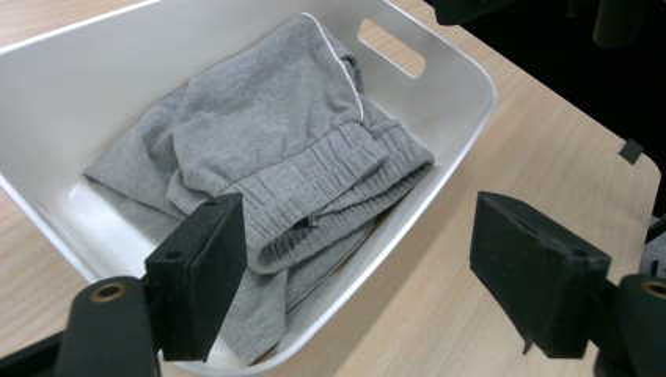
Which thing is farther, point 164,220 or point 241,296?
point 164,220

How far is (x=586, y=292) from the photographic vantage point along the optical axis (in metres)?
0.065

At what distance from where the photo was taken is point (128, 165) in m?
0.219

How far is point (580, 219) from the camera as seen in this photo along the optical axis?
33.7 cm

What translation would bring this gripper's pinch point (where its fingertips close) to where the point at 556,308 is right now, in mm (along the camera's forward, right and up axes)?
(-45, 34, -18)

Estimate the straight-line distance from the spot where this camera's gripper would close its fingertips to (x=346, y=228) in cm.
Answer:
12.0

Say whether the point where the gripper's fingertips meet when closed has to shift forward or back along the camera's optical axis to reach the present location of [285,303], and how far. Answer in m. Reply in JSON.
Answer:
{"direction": "forward", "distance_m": 0.083}

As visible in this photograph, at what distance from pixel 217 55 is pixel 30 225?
0.173m

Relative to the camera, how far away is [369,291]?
24.3 centimetres

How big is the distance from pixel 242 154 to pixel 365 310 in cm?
13.3

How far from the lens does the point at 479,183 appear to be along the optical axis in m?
0.329

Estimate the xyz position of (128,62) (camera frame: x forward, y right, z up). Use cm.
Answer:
(21.7, -13.1, 8.1)

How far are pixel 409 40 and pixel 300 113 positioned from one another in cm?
11.3

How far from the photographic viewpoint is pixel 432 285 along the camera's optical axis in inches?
10.14

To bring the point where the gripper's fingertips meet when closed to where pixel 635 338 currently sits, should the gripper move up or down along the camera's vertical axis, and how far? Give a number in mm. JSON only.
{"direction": "down", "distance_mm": 17}

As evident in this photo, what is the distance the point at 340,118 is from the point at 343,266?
107mm

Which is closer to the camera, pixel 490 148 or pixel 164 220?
pixel 164 220

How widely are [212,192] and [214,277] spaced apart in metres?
0.128

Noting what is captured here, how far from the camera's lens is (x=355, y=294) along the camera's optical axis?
240mm

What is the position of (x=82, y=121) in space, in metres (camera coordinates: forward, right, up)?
(0.214, -0.158, 0.042)

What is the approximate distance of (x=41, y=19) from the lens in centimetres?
30.4

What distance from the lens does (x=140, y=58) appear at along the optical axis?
8.75 inches

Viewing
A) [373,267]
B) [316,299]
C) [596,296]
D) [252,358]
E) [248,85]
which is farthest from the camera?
[248,85]

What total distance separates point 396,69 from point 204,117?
16.9 centimetres

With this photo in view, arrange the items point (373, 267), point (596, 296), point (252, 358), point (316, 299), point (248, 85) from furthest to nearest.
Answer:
point (248, 85) > point (316, 299) > point (252, 358) > point (373, 267) > point (596, 296)

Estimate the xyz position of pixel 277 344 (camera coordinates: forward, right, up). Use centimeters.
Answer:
(18.3, -2.9, -8.5)

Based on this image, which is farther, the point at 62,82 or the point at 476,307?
the point at 476,307
